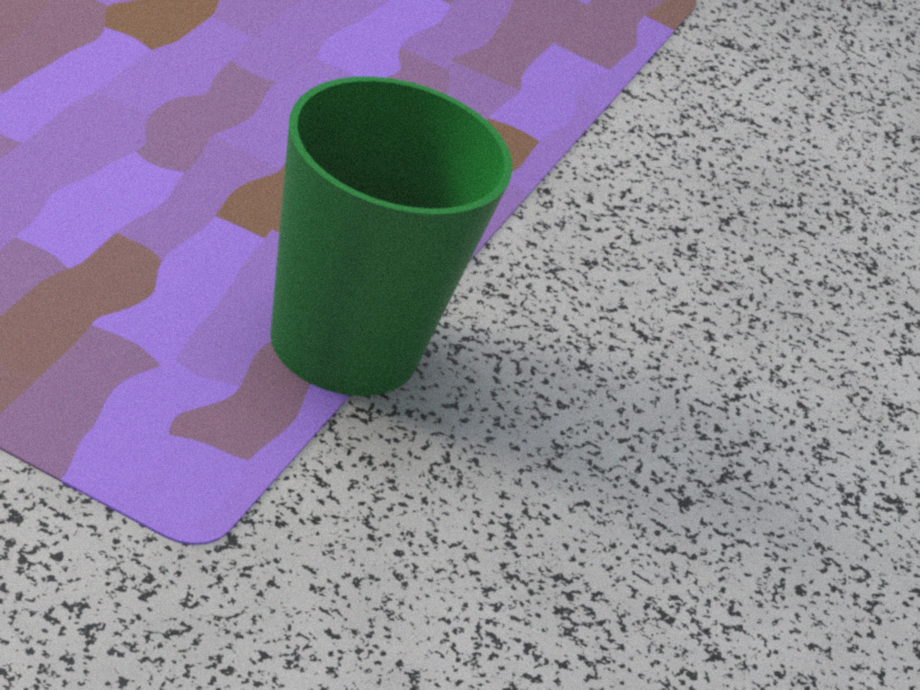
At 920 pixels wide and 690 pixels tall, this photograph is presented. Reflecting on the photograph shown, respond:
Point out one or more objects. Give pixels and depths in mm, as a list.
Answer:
- cup [366, 249]: 825 mm

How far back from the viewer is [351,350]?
33.92 inches

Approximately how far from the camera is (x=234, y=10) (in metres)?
1.063

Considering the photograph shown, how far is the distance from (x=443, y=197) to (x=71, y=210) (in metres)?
0.150

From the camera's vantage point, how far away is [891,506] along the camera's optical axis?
0.910 metres

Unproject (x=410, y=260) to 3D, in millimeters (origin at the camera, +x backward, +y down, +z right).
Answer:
(-829, -29, -17)

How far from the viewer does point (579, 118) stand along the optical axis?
3.495 feet

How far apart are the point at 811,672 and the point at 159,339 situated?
0.266 meters

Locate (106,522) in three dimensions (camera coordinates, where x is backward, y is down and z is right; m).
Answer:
(-0.799, 0.060, -0.119)

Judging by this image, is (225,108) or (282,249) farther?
(225,108)

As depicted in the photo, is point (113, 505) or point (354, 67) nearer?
point (113, 505)

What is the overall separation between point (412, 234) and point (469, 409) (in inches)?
3.86

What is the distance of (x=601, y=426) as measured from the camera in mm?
904

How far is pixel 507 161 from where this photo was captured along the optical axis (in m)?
0.850

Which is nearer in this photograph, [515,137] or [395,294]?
[395,294]

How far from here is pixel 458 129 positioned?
87.3 centimetres

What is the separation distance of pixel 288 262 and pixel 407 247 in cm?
5.3

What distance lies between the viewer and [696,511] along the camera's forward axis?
0.879m
